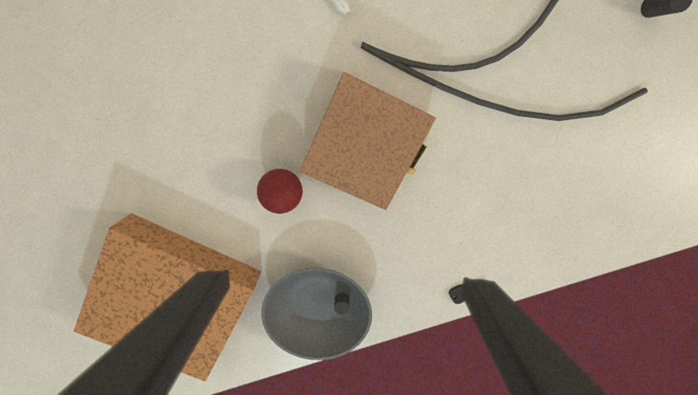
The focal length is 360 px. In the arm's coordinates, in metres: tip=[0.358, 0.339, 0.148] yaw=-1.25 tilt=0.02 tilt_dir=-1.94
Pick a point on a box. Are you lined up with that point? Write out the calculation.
Box: pixel (366, 141)
Going straight down, the gripper lands at: (345, 144)
Error right in the picture ≈ 0.016 m
Error up in the picture ≈ 0.002 m
Picture right, in the arm's axes = (cos(yaw), sin(yaw)) = (cos(-1.25), sin(-1.25)) = (0.315, -0.949)
Picture up, in the arm's axes = (-sin(yaw), cos(yaw)) = (0.949, 0.315)
Move = error right × picture right + error up × picture up = 0.016 × (0.315, -0.949) + 0.002 × (0.949, 0.315) = (0.007, -0.015) m
Goal = tip + move = (0.358, 0.339) + (0.007, -0.015) = (0.365, 0.324) m
Distance to move = √(0.007² + (-0.015)²) = 0.017 m
Lined up (within 0.02 m)? 0.017 < 0.02, so yes
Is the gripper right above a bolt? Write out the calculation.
Bolt: pixel (416, 160)
Going straight down, the gripper lands at: (345, 144)
Error right in the picture ≈ 0.064 m
Error up in the picture ≈ -0.018 m
Picture right, in the arm's axes = (cos(yaw), sin(yaw)) = (cos(-1.25), sin(-1.25)) = (0.315, -0.949)
Picture up, in the arm's axes = (-sin(yaw), cos(yaw)) = (0.949, 0.315)
Move = error right × picture right + error up × picture up = 0.064 × (0.315, -0.949) + (-0.018) × (0.949, 0.315) = (0.003, -0.066) m
Goal = tip + move = (0.358, 0.339) + (0.003, -0.066) = (0.361, 0.273) m
Distance to move = √(0.003² + (-0.066)²) = 0.066 m
Lined up (within 0.02 m)? 0.066 ≥ 0.02, so no
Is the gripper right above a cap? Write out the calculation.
Cap: pixel (342, 304)
Going straight down, the gripper lands at: (345, 144)
Error right in the picture ≈ 0.000 m
Error up in the picture ≈ -0.162 m
Picture right, in the arm's axes = (cos(yaw), sin(yaw)) = (cos(-1.25), sin(-1.25)) = (0.315, -0.949)
Picture up, in the arm's axes = (-sin(yaw), cos(yaw)) = (0.949, 0.315)
Move = error right × picture right + error up × picture up = 0.000 × (0.315, -0.949) + (-0.162) × (0.949, 0.315) = (-0.154, -0.051) m
Goal = tip + move = (0.358, 0.339) + (-0.154, -0.051) = (0.204, 0.288) m
Distance to move = √((-0.154)² + (-0.051)²) = 0.162 m
Lined up (within 0.02 m)? 0.162 ≥ 0.02, so no
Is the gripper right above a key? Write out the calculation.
Key: pixel (456, 294)
Going straight down, the gripper lands at: (345, 144)
Error right in the picture ≈ 0.119 m
Error up in the picture ≈ -0.161 m
Picture right, in the arm's axes = (cos(yaw), sin(yaw)) = (cos(-1.25), sin(-1.25)) = (0.315, -0.949)
Picture up, in the arm's axes = (-sin(yaw), cos(yaw)) = (0.949, 0.315)
Move = error right × picture right + error up × picture up = 0.119 × (0.315, -0.949) + (-0.161) × (0.949, 0.315) = (-0.115, -0.164) m
Goal = tip + move = (0.358, 0.339) + (-0.115, -0.164) = (0.243, 0.175) m
Distance to move = √((-0.115)² + (-0.164)²) = 0.200 m
Lined up (within 0.02 m)? 0.200 ≥ 0.02, so no
